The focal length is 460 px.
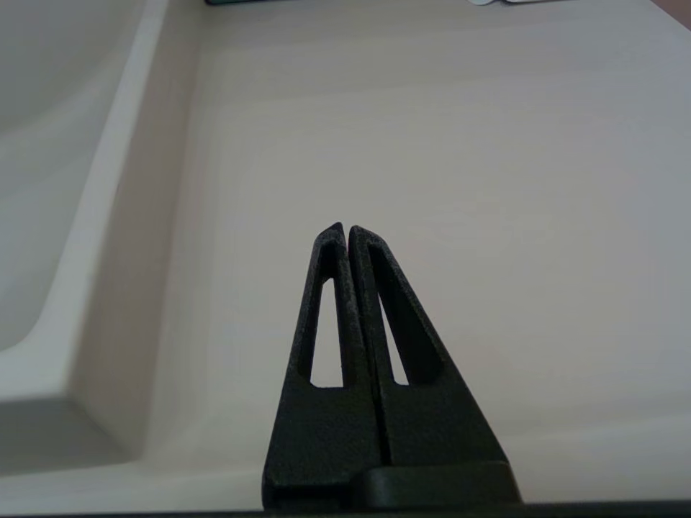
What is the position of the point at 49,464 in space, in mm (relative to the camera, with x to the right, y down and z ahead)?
(-116, 81, 173)

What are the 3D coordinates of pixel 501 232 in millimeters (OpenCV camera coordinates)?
(80, -14, 245)

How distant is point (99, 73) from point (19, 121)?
0.274ft

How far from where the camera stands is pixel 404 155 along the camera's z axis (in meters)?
0.284

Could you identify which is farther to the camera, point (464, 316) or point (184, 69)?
point (184, 69)

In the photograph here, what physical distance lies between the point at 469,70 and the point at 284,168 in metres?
0.161

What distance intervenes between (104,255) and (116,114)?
8.5 cm

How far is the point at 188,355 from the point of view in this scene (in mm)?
207

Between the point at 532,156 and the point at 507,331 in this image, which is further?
the point at 532,156

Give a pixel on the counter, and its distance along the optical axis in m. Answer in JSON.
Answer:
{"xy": [466, 144], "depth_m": 0.289}

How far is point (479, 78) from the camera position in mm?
333

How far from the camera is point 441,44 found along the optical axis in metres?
0.363

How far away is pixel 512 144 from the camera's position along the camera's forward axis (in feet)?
0.944

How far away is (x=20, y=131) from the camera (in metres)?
0.368

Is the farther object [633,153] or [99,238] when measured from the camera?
[633,153]

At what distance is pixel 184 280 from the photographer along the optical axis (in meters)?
0.232

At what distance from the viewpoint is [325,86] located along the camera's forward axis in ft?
1.091

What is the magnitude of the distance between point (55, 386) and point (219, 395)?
70 mm
